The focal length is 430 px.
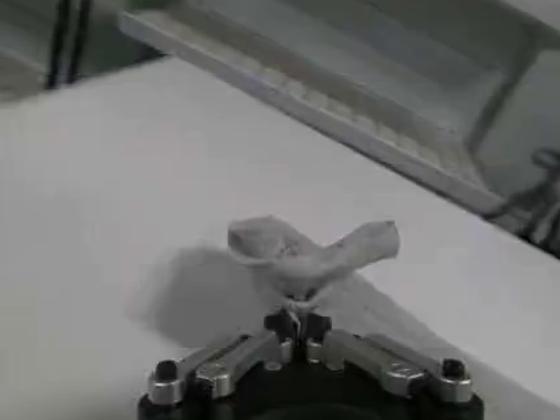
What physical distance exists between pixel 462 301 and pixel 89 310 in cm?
31.9

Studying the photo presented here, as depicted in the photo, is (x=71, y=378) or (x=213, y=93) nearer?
(x=71, y=378)

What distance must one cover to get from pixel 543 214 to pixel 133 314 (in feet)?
2.824

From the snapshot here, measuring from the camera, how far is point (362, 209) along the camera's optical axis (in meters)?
0.462

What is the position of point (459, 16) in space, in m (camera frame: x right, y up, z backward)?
(0.471, 0.508, -1.149)

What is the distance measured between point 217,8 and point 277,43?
195mm

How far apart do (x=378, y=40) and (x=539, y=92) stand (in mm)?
425

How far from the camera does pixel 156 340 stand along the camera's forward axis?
0.219m

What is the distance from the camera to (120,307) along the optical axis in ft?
0.736

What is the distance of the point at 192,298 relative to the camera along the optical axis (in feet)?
0.830

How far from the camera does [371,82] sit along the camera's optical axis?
4.109ft

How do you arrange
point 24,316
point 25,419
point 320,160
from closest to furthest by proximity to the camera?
point 25,419, point 24,316, point 320,160

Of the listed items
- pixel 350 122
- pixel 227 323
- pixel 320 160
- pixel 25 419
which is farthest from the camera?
pixel 350 122

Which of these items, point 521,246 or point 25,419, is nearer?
point 25,419

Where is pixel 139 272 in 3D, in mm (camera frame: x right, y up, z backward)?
(-82, -36, -250)

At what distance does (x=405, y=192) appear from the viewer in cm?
56.3

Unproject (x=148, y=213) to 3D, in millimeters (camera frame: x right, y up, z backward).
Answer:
(-91, -2, -297)

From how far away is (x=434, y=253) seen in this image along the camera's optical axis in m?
0.449

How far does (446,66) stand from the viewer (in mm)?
1206

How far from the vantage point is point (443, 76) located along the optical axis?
4.001 feet

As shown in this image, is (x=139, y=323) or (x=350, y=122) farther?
(x=350, y=122)

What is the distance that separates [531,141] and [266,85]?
1.957 feet

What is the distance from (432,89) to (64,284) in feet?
3.985
